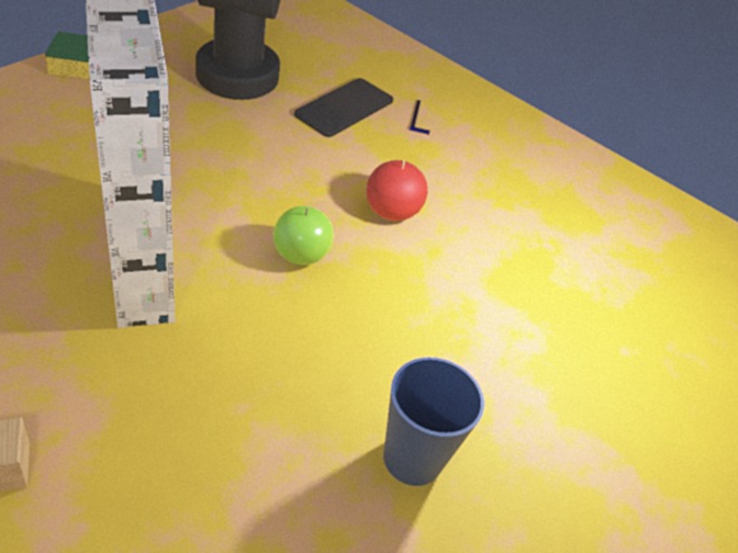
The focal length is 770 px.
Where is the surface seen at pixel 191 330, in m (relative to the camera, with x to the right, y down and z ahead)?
(-0.185, 0.057, 0.798)

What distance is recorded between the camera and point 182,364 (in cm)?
76.6

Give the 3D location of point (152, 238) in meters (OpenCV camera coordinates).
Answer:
(-0.201, -0.035, 0.707)

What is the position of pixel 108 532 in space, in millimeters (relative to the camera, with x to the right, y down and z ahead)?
(-219, 215, 637)

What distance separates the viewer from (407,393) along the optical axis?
70.8cm

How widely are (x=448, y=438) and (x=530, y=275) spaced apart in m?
0.354

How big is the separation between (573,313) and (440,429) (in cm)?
26.4

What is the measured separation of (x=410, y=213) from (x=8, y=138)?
51.8 centimetres

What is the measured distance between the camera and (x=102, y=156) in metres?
0.627

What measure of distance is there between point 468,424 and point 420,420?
0.070 meters

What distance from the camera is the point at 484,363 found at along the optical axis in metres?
0.832

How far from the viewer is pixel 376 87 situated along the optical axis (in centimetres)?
115.9

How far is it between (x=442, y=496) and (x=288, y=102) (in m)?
0.630

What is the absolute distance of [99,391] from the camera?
0.729 metres

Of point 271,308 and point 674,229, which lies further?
point 674,229

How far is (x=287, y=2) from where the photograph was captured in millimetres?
1315

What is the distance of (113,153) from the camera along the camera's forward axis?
62.7cm

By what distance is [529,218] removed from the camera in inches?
39.92

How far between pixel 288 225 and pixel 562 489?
0.391m
